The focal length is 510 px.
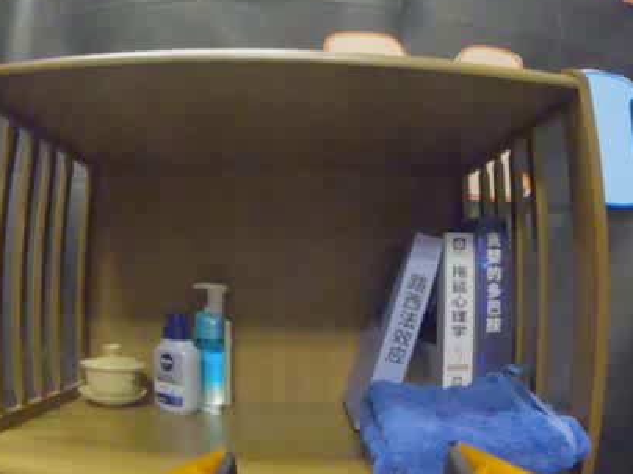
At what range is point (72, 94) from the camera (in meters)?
0.437

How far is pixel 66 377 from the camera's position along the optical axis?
0.590 meters

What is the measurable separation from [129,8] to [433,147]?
65.3cm

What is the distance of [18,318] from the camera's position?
0.469 meters

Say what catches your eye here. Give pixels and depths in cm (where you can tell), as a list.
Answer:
- wooden cabinet [273, 146]: 60.7 cm
- small lidded cup [113, 373]: 56.7 cm
- countertop [149, 449]: 43.3 cm
- folded blue towel [470, 432]

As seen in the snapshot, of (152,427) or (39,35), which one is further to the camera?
(39,35)

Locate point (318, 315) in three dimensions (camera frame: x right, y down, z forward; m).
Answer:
(0.003, 0.120, 0.682)

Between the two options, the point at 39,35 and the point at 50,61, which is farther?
the point at 39,35

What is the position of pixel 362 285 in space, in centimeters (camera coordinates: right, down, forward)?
(6.2, 7.5, 68.9)

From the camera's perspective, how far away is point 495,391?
43.6 centimetres

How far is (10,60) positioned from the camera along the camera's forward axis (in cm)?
79.5

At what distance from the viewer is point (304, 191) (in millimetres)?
705

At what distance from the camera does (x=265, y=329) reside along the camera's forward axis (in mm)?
677

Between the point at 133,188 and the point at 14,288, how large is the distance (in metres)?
0.270

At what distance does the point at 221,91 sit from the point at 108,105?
0.402 ft

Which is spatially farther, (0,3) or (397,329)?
(0,3)

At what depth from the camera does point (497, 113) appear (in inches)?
18.74

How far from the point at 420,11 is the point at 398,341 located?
2.168ft
